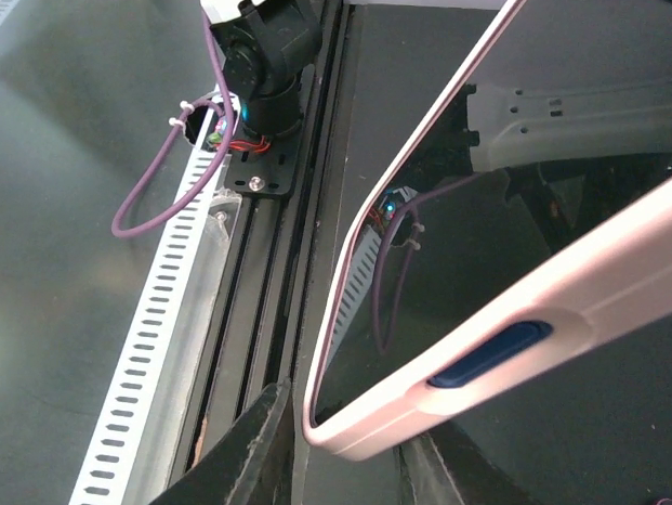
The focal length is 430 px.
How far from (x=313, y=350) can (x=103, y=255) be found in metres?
0.226

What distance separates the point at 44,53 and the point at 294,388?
55.5 cm

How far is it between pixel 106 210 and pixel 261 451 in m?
0.434

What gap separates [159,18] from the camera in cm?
58.3

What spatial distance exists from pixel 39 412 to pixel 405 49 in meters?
0.554

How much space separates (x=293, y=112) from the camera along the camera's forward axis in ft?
1.443

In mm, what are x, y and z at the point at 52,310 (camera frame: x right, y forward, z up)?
(-259, 380, -53)

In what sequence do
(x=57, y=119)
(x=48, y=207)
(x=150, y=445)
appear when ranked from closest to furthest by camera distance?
(x=150, y=445), (x=48, y=207), (x=57, y=119)

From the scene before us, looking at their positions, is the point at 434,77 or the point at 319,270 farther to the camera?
the point at 434,77

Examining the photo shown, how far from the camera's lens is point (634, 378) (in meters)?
0.344

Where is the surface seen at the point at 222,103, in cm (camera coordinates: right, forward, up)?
(-13.6, 50.5, 17.8)

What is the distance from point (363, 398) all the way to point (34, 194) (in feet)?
1.656

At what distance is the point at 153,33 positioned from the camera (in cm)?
56.8

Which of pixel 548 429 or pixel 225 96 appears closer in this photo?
pixel 548 429

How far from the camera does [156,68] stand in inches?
20.97

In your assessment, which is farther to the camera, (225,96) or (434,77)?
(434,77)

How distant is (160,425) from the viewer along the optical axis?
0.332 m

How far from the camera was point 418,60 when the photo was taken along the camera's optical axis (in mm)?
536

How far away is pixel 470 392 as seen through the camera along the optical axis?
0.057 meters

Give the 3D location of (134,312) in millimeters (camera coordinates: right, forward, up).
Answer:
(-181, 377, -54)

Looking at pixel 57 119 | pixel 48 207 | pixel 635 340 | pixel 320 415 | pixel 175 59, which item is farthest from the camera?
pixel 175 59

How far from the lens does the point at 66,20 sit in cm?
58.8

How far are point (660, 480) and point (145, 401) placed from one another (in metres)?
0.398
